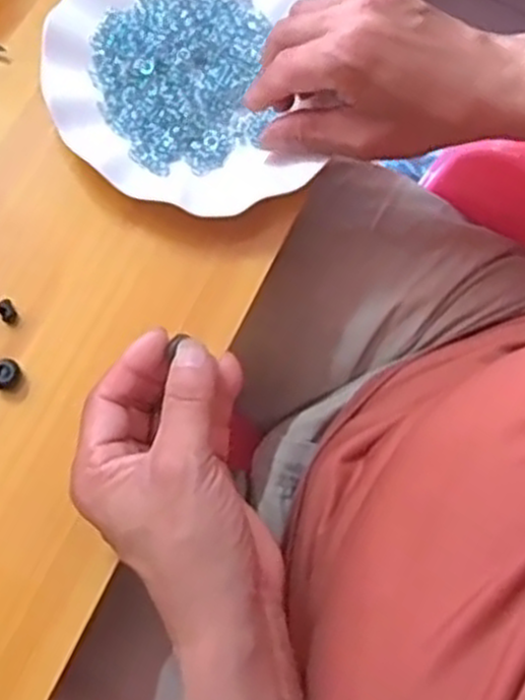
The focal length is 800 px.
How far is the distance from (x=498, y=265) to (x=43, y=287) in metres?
0.282

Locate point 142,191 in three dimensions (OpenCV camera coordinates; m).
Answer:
(-0.065, -0.087, 0.425)

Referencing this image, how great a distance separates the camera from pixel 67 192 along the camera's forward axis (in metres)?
0.449

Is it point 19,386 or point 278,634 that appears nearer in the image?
point 278,634

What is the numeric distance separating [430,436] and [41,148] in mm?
269

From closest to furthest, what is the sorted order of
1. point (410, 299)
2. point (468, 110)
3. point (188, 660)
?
1. point (188, 660)
2. point (468, 110)
3. point (410, 299)

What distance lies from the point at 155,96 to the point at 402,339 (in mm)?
211

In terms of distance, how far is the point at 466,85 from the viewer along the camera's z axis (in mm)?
398

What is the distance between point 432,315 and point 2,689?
0.315 metres

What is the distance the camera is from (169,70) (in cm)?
44.9

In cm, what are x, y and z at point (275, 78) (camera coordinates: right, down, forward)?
(0.7, -14.2, 40.8)

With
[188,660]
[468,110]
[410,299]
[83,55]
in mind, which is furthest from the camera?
[410,299]

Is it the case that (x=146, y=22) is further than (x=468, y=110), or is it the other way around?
(x=146, y=22)

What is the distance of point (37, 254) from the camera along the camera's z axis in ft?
1.423

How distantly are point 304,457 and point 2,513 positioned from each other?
0.595ft

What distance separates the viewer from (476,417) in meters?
0.362

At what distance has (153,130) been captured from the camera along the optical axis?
1.440ft

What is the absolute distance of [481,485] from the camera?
1.112 ft

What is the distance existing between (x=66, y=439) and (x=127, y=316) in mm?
73

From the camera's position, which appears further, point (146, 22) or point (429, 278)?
point (429, 278)

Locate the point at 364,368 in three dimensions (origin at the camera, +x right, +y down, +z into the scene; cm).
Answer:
(6.3, 1.0, 51.3)

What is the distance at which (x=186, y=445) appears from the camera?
0.339 m

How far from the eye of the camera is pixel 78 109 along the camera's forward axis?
1.431ft
